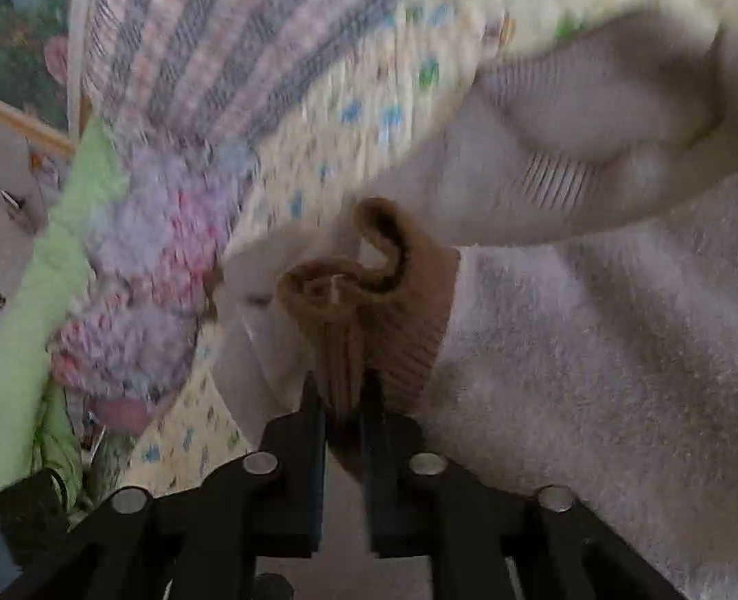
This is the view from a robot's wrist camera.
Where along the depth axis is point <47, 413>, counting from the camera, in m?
Looks like 0.508 meters.
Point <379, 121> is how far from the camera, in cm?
Looks like 31.3 centimeters.
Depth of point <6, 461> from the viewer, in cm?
Around 43.9 centimeters.
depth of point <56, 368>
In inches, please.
About 20.0 inches.
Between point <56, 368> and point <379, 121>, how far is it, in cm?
My estimate is 57.4 centimeters.
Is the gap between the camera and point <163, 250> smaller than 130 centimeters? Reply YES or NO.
YES
